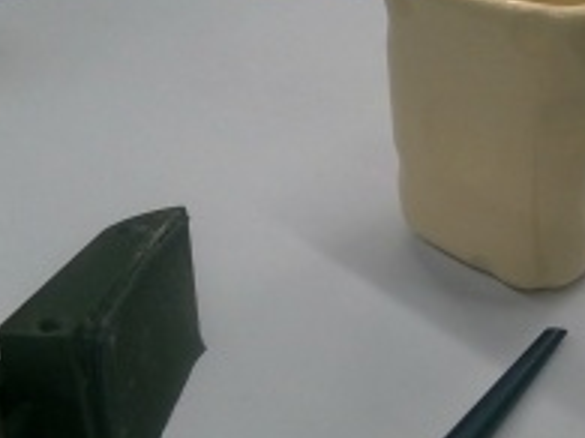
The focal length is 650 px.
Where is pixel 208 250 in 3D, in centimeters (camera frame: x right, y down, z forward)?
(-3.6, 1.4, 29.7)

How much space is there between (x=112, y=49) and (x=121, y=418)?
457 millimetres

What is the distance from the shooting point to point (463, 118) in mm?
210

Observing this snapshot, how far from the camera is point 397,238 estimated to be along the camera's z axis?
11.01 inches

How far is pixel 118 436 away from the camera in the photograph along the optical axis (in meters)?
0.077

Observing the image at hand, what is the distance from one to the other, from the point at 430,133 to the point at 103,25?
38.2 centimetres

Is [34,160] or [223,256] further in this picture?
[34,160]

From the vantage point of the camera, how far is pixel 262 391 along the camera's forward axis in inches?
8.94

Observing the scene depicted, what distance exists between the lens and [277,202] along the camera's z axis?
0.317m

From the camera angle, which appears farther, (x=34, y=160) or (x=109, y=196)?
(x=34, y=160)

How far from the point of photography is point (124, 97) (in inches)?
17.06

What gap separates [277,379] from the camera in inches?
9.05

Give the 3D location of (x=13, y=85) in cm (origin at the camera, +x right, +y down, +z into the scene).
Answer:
(-18.3, -8.8, 47.2)

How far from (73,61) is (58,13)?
0.110m

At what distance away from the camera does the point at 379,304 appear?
250mm

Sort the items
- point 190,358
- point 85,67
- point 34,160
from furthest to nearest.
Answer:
point 85,67 → point 34,160 → point 190,358

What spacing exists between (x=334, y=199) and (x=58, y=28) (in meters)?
0.337

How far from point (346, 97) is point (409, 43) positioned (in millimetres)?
177

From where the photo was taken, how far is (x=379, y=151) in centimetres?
33.7

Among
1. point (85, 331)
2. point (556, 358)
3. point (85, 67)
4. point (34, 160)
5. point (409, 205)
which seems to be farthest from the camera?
point (85, 67)

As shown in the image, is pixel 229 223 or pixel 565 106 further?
pixel 229 223

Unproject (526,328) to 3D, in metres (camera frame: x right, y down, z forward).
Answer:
(0.085, 0.040, 0.226)
